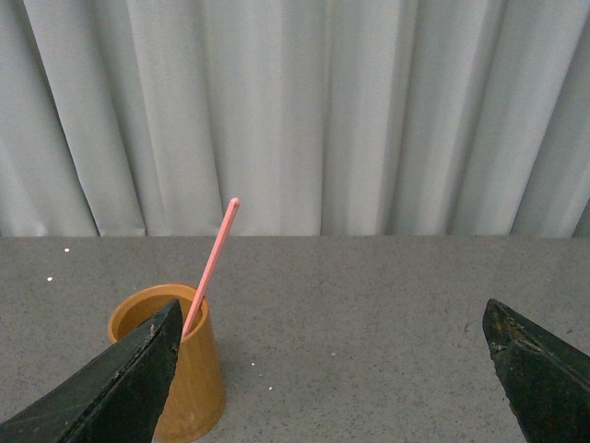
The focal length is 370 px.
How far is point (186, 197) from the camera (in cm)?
61.0
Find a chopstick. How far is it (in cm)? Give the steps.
Location: (214, 261)
Edges: (182, 340), (236, 198)
Size in pixels = √((236 − 182)² + (340 − 198)²) = 152 px
Physical size ≈ 12.2 cm
Distance = focal length × physical size / size in pixels = 370 × 12.2 / 152 = 29.7 cm
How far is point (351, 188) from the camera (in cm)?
64.1
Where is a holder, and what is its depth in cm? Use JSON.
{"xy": [190, 370], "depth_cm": 30.3}
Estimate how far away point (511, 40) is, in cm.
52.8
